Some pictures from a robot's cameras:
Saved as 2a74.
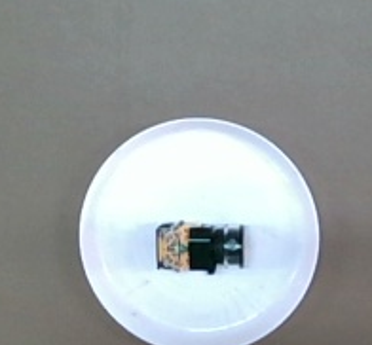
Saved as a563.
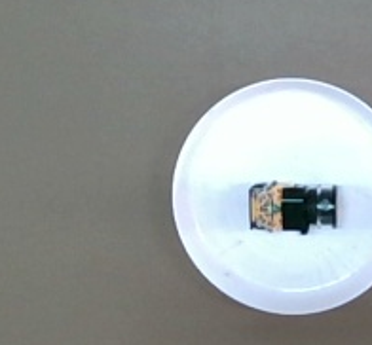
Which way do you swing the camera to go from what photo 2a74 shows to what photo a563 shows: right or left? left
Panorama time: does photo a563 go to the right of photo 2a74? no
